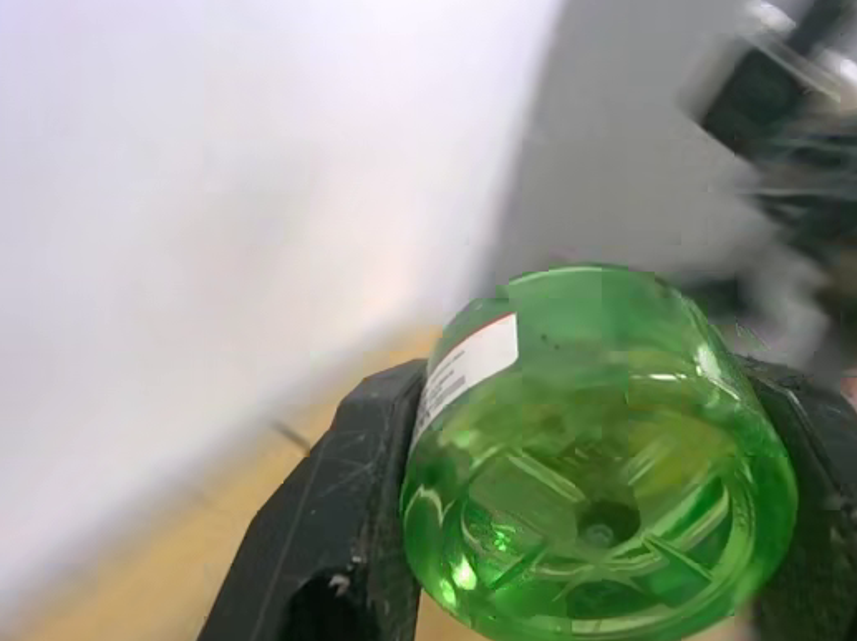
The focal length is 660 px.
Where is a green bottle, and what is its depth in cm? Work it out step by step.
Pixel: (597, 497)
Opposite edges: (407, 559), (747, 382)
Span in the image = √((747 − 407)² + (559 − 382)²) = 383 px
Real span ≈ 4.2 cm
Distance from the camera = focal length × real span / span in the image = 660 × 4.2 / 383 = 7.2 cm
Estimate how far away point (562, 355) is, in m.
0.067
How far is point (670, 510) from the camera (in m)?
0.071
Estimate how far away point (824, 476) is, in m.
0.063
